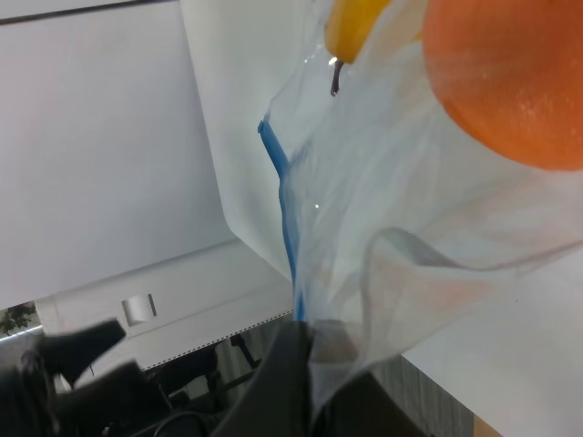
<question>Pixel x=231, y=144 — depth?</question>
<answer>Around 28.2 inches</answer>
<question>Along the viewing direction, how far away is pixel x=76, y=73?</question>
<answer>Around 29.5 inches</answer>
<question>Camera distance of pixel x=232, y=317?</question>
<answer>Around 59.0 inches</answer>
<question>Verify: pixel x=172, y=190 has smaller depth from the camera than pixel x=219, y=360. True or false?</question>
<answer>True</answer>
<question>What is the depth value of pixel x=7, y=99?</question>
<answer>Around 28.6 inches</answer>
